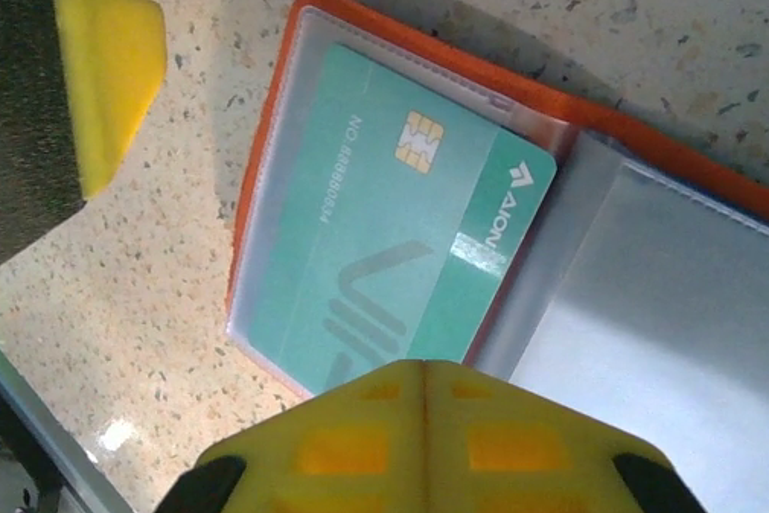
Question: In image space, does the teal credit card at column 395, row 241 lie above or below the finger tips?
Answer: above

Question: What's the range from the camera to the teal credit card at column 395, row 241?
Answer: 127 mm

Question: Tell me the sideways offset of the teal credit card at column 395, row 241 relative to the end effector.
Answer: 6 mm left

